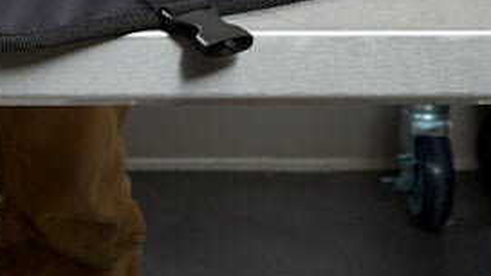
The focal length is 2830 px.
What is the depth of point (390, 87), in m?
1.481
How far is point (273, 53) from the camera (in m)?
1.474
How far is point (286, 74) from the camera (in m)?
1.478
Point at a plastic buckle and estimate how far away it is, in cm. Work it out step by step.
Location: (208, 31)
Edges: (161, 15), (250, 46)
Size in the image = √((250 - 161)² + (46 - 15)²) = 94 px
Actual size ≈ 4.8 cm
Depth = focal length · actual size / size in the image = 2830 · 4.8 / 94 = 144.5 cm
